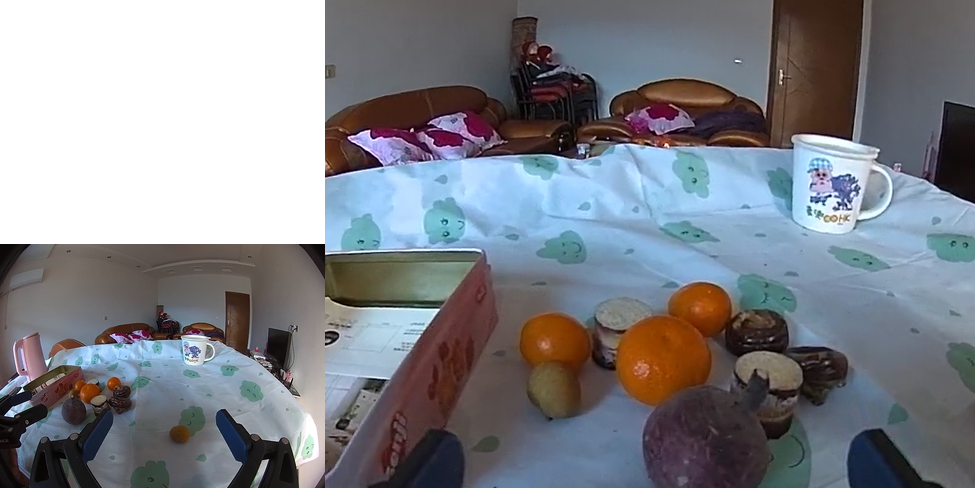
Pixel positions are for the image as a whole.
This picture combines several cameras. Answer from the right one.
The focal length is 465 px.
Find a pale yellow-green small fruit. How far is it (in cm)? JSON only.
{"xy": [553, 390], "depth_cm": 20.9}
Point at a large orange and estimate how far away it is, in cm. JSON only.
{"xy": [664, 360], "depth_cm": 21.5}
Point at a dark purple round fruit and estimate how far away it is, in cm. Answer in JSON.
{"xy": [705, 451], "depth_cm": 15.3}
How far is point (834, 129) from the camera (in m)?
4.04
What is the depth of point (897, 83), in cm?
299.5
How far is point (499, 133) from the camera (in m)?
3.29
